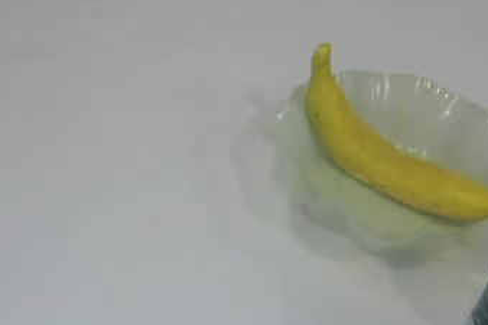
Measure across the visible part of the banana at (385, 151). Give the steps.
Physical size ≈ 17.1 cm
Edges: (309, 83), (463, 220)
Size in the image = √((463 − 309)² + (220 − 83)²) = 206 px
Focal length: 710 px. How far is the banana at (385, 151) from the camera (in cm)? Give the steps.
Distance = focal length × physical size / size in the image = 710 × 17.1 / 206 = 58.9 cm
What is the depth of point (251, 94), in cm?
68.8
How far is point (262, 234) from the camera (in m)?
0.564
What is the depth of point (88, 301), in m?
0.495
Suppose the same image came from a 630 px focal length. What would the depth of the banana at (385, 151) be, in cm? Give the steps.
Distance = focal length × physical size / size in the image = 630 × 17.1 / 206 = 52.3 cm
